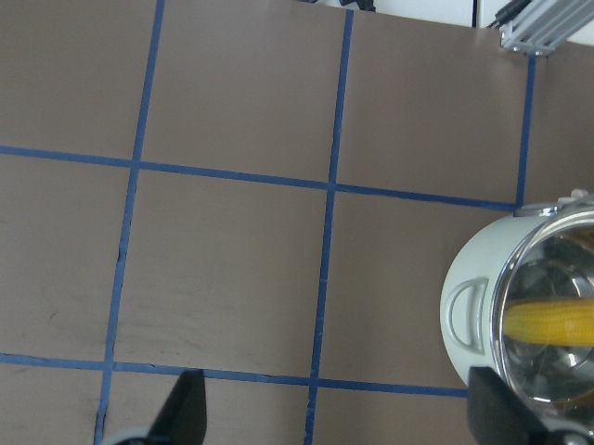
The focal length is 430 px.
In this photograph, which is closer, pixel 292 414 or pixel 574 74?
pixel 292 414

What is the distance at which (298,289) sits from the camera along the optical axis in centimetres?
51.8

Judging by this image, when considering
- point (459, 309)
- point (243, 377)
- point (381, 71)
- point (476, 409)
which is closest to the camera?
point (476, 409)

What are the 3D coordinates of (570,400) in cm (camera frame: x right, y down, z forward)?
(30.1, 20.1, 47.8)

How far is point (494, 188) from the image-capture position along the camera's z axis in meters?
0.546

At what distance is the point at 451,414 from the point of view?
1.700 ft

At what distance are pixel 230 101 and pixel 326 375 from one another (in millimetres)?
354

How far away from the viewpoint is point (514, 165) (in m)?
0.550

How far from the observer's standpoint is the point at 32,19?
0.523 metres

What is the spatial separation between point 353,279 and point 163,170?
0.265m

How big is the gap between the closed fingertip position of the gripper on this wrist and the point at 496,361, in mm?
295

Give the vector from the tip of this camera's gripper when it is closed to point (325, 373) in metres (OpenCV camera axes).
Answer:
(0.017, 0.122, 0.351)

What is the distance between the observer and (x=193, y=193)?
1.703 ft

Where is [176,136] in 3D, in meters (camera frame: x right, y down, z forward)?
(-0.151, -0.104, 0.523)

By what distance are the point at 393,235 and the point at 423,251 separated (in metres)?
0.042

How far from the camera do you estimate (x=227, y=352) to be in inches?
19.91

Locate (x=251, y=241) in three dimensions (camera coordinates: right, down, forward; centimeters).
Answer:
(-5.9, 2.4, 51.9)

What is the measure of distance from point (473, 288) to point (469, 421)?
11.75 inches

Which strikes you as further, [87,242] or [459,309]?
[87,242]

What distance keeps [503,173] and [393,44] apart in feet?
0.713

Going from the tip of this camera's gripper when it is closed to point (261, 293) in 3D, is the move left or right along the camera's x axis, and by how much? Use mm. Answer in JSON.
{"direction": "left", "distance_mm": 60}

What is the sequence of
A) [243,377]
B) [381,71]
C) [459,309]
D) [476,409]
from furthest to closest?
[381,71] → [243,377] → [459,309] → [476,409]

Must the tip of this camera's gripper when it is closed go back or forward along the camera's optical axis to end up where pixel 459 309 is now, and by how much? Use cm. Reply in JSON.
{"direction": "forward", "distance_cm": 27.4}

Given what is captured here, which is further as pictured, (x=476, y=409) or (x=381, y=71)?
(x=381, y=71)

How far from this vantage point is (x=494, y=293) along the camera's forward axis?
15.62 inches

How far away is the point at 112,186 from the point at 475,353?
0.439 metres

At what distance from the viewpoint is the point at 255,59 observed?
539mm
